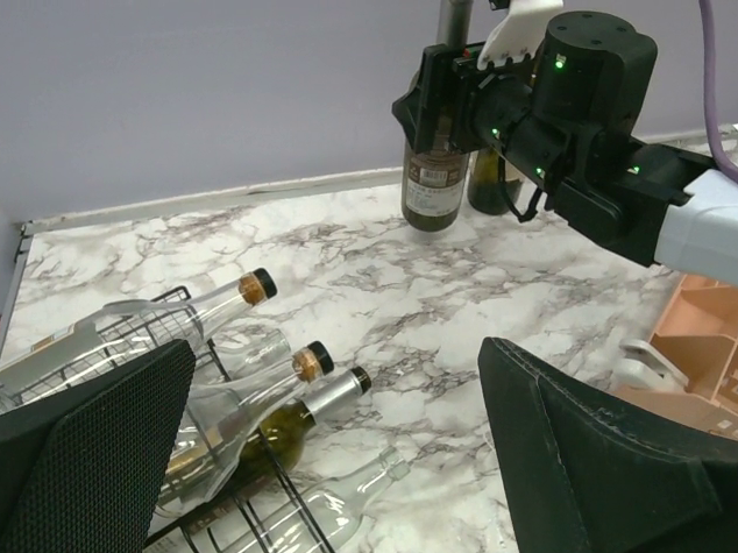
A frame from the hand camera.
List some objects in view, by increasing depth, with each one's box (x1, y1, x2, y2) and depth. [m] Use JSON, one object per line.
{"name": "clear glass bottle", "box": [149, 342, 334, 534], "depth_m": 0.371}
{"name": "clear glass bottle", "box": [193, 329, 292, 385], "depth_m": 0.554}

